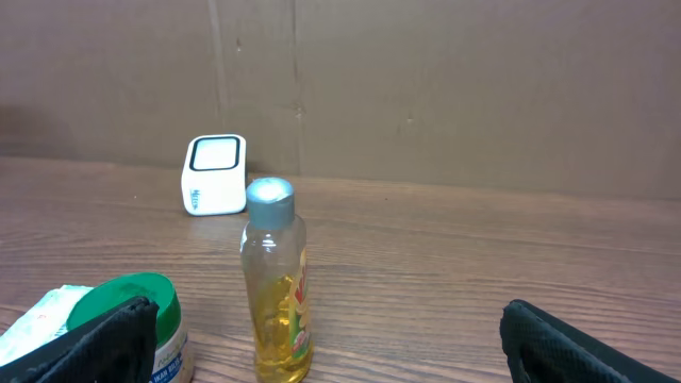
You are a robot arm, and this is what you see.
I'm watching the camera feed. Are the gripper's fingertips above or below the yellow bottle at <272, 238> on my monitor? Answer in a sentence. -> In the image, the gripper's fingertips are below the yellow bottle at <272, 238>.
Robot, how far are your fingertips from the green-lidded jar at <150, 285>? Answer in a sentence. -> The gap between the jaw tips and the green-lidded jar at <150, 285> is about 0.212 meters.
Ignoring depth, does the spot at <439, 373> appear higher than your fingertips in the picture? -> No.
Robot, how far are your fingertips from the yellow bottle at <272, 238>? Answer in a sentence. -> The gap between the jaw tips and the yellow bottle at <272, 238> is about 0.137 meters.
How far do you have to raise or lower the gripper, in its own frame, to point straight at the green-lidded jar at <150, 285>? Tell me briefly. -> Go 0.098 meters down.
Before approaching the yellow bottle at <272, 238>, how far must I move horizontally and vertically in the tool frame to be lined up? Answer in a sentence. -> It's 0.043 meters left and 0.051 meters down in the gripper's frame.
